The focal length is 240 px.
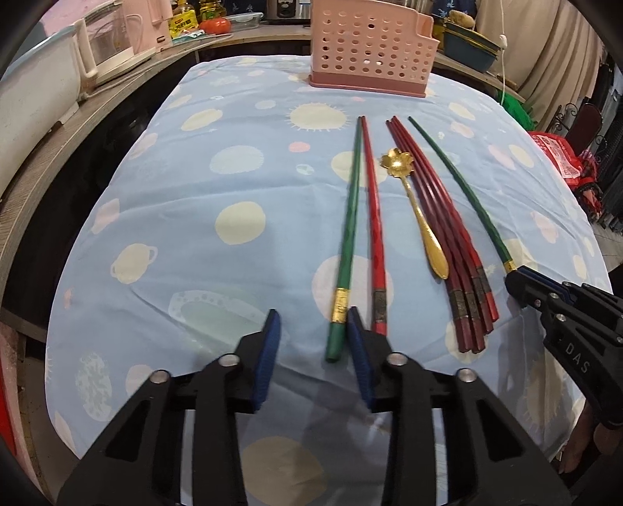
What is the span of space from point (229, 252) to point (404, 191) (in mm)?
139

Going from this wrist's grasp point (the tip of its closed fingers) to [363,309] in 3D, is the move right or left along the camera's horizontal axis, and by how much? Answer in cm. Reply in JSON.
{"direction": "right", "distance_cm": 2.9}

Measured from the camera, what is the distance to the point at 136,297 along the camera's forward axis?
0.126 meters

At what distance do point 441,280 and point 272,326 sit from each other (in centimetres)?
10.9

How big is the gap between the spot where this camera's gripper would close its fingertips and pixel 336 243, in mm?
48

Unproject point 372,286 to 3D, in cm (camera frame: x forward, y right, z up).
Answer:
(13.6, 3.5, -2.0)

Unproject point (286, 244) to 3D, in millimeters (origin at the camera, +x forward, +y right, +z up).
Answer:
(149, -16, 5)

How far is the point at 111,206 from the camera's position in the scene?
16.8 cm

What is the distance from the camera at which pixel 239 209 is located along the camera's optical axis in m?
0.162

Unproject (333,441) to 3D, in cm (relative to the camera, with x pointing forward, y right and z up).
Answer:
(9.2, 1.1, -9.5)

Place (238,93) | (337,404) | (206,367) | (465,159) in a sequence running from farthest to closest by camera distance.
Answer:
1. (238,93)
2. (465,159)
3. (337,404)
4. (206,367)

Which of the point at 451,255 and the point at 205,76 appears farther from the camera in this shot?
the point at 205,76

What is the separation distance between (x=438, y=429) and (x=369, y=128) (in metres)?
0.265

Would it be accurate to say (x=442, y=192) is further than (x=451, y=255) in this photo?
Yes

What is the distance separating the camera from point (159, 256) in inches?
5.60

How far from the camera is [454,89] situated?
1.148 feet

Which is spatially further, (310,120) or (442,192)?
(310,120)

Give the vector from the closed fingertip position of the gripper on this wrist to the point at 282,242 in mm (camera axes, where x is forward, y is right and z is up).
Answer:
(19, -18, 41)

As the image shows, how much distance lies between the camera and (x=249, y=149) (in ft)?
0.652

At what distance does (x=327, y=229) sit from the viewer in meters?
0.155

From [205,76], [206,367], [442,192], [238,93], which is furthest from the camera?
[205,76]

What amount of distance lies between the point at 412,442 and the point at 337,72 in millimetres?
374

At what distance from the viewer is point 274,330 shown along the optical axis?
10.6 cm

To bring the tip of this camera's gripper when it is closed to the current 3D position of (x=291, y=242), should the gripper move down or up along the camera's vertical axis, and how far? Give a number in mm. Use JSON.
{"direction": "up", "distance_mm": 41}

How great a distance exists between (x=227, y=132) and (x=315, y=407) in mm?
248

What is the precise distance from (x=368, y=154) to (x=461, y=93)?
39.2cm

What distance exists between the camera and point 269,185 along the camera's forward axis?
175mm
